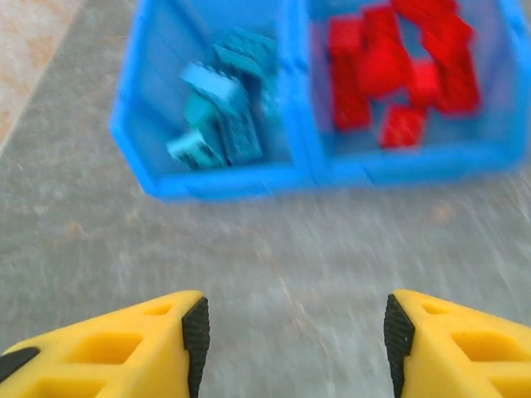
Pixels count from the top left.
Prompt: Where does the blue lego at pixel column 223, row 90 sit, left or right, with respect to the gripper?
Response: Left, I think.

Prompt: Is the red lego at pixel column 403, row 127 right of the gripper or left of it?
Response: Right, that's it.

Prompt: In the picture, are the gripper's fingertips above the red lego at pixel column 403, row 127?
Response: No.

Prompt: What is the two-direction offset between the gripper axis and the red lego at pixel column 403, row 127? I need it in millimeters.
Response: Move 95 millimetres right and 42 millimetres down.

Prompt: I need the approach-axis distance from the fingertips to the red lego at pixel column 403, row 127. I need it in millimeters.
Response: 243 millimetres more.

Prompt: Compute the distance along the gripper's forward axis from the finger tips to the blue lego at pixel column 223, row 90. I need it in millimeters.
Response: The blue lego at pixel column 223, row 90: 277 millimetres.

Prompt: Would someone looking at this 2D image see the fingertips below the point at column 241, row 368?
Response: No.

